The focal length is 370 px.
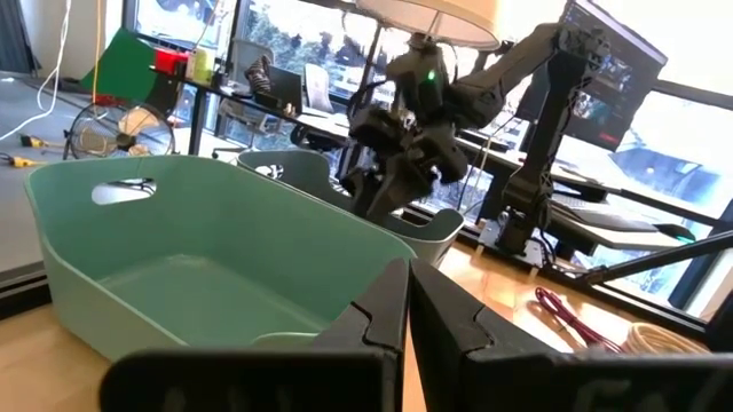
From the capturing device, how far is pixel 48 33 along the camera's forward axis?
3669mm

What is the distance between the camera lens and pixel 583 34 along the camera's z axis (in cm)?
56.4

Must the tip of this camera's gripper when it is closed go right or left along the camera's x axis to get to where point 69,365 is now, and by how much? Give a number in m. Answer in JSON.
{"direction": "left", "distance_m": 0.228}

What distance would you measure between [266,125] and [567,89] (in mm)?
3058

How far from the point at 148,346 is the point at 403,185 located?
28.7 cm

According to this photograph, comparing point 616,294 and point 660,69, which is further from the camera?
point 660,69

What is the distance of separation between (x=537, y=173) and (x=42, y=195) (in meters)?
0.69

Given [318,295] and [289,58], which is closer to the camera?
[318,295]

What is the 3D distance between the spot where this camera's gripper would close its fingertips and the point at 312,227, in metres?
0.28

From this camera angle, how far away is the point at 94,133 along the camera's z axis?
241.7 centimetres

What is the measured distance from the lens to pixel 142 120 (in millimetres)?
2438

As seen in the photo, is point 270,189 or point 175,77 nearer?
point 270,189

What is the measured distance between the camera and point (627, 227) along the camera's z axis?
1069 mm

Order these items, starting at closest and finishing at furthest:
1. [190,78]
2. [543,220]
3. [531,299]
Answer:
[531,299]
[543,220]
[190,78]

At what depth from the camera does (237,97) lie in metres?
2.25

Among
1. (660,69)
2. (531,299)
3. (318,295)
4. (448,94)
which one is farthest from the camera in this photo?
(660,69)

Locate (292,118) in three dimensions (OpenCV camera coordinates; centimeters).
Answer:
(-45.2, -53.4, 216.7)

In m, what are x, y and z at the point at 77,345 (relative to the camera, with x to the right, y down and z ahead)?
(-0.226, 0.105, 0.283)

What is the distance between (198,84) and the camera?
2.34 meters

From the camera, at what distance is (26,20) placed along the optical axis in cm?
359.7

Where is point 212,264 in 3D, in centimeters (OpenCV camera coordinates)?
(-18.3, 6.4, 42.9)

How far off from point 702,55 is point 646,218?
105.10 inches

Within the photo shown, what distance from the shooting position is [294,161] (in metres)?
0.58

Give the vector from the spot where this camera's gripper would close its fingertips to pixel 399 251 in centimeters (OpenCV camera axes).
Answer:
(1.7, 2.0, 24.2)

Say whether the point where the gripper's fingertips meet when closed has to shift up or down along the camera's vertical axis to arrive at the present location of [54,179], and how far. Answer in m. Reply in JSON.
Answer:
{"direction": "up", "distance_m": 0.043}

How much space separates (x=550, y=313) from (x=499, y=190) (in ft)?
2.10

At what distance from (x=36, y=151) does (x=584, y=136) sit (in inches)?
128.87
